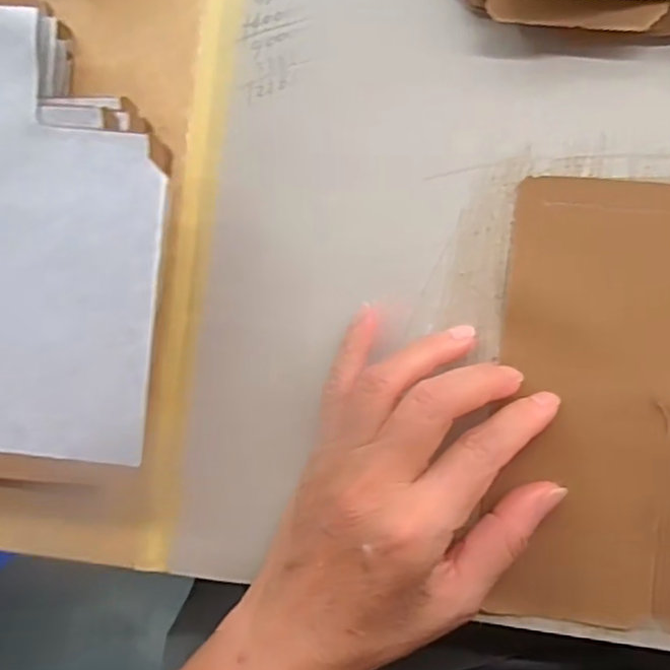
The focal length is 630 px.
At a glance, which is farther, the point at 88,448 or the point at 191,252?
the point at 191,252

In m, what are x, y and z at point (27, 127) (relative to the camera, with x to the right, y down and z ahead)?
(-0.116, -0.082, 0.264)

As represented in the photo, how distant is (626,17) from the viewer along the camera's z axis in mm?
238

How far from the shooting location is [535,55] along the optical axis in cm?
26.0

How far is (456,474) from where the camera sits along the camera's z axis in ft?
0.747

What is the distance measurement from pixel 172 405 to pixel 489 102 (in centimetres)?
19.9

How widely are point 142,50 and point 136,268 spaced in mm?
116

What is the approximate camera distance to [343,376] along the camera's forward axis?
264mm

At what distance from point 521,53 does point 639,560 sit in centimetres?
22.6

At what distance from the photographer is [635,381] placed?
254 mm

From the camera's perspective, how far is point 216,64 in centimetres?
29.2

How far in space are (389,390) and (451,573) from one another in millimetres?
78

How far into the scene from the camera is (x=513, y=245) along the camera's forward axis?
0.266 m

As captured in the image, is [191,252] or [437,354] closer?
[437,354]

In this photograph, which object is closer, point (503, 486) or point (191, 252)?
point (503, 486)

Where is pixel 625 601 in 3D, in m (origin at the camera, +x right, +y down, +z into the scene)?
(0.126, 0.115, 0.257)

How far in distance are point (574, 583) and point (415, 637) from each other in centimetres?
7.4

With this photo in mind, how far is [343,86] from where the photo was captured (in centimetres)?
28.1

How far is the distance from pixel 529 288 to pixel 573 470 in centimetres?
8.1

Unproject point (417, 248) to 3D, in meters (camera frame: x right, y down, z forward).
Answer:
(0.039, -0.039, 0.276)

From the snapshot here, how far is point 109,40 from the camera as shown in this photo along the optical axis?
0.306m
